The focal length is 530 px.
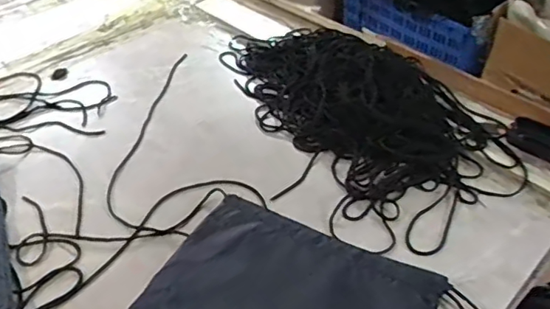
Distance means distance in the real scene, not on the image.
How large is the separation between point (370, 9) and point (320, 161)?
133.3 centimetres

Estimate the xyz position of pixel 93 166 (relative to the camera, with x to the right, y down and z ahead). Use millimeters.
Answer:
(-241, 16, 721)

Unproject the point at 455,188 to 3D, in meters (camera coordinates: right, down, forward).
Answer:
(0.231, 0.043, 0.679)

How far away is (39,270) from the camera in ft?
1.978

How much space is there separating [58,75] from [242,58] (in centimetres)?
29.7

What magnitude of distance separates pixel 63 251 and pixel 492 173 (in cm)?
53.7

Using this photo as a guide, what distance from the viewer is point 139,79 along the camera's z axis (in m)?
0.878

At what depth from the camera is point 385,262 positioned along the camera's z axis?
0.588m

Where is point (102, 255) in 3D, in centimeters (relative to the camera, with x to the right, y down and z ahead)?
(-19.5, 11.4, 61.4)

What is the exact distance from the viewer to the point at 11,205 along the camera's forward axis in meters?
0.668

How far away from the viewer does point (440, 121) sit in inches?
29.15

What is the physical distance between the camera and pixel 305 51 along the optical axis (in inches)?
34.30

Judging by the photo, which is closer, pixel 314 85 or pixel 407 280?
pixel 407 280

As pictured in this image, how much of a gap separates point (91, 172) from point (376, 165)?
1.230ft

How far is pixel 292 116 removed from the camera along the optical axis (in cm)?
78.8

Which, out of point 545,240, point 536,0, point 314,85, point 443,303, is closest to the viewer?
point 443,303

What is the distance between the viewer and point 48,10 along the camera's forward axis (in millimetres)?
1040

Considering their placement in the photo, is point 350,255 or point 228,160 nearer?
point 350,255

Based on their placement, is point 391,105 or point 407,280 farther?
point 391,105

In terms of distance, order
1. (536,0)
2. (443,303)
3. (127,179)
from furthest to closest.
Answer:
(536,0), (127,179), (443,303)

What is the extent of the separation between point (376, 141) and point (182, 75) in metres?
0.349

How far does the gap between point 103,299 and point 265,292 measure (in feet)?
0.565

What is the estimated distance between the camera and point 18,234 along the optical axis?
2.082ft
